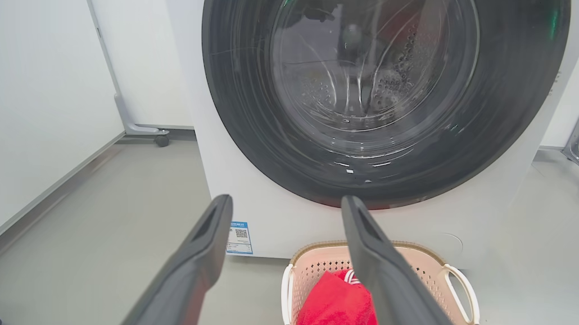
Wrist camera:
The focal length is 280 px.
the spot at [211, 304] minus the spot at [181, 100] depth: -529 millimetres
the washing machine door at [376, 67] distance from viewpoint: 422 millimetres
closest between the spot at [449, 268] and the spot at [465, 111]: the spot at [465, 111]
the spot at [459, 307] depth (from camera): 410 millimetres
